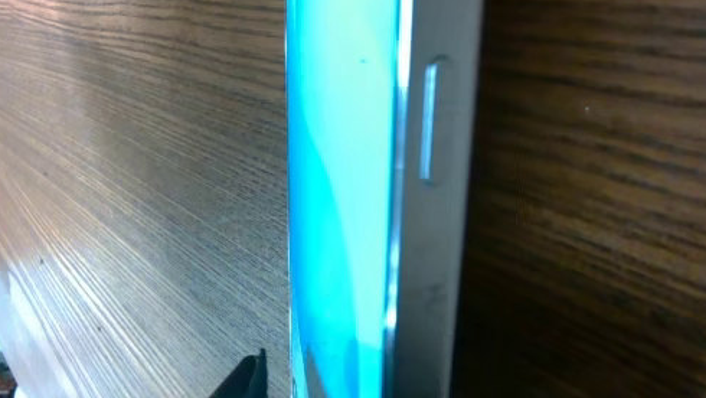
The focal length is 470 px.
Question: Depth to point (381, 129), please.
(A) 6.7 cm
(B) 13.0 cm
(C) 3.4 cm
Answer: (A)

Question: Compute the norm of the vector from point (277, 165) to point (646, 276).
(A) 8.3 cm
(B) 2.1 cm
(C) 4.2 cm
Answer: (A)

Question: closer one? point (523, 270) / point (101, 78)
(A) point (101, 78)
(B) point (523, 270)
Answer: (B)

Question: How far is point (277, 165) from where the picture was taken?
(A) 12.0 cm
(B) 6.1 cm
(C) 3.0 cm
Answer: (A)

